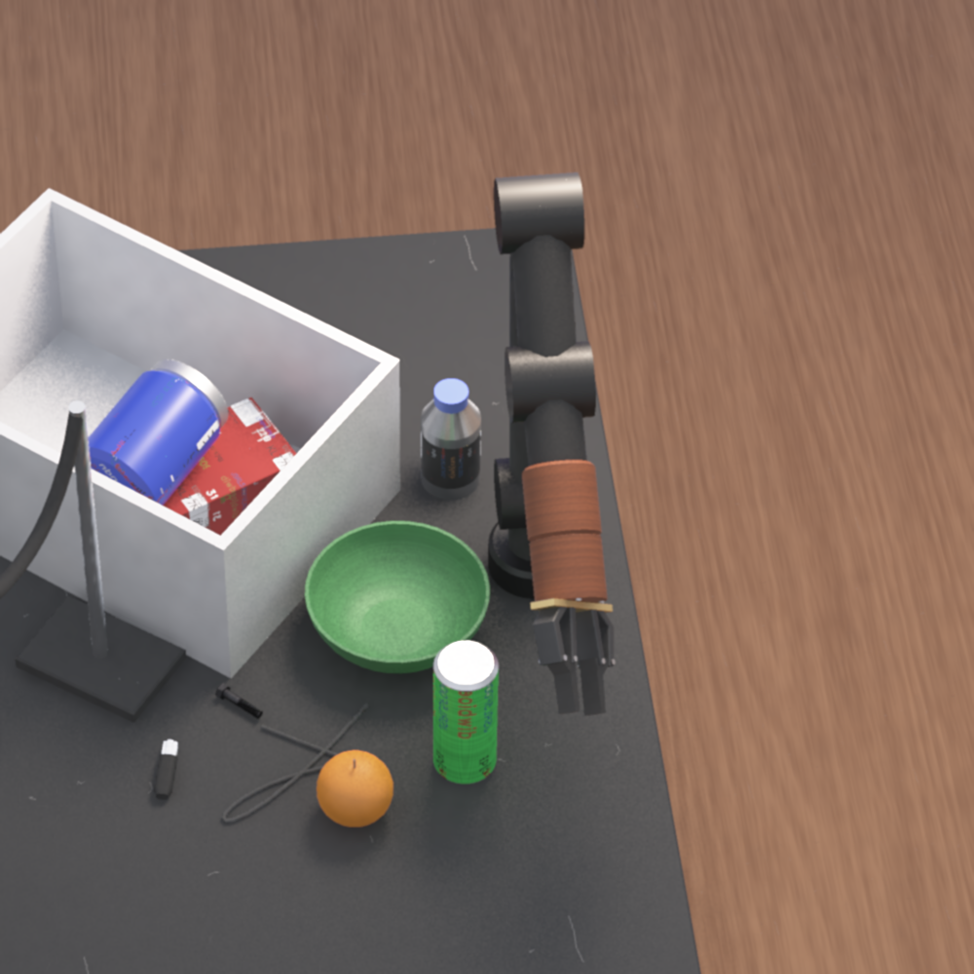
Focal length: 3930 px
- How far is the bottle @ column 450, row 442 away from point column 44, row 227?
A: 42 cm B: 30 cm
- A
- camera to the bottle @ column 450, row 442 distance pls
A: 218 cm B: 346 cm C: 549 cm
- B
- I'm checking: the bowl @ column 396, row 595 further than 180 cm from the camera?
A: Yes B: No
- A
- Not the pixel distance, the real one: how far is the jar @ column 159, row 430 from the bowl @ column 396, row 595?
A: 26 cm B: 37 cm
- A
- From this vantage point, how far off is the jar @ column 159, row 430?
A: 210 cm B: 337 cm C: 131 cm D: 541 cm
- B
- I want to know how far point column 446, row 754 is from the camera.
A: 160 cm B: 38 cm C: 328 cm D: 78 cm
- C
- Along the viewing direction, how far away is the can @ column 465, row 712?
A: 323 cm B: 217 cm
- A
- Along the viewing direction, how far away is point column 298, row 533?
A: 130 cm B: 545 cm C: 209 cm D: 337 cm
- D
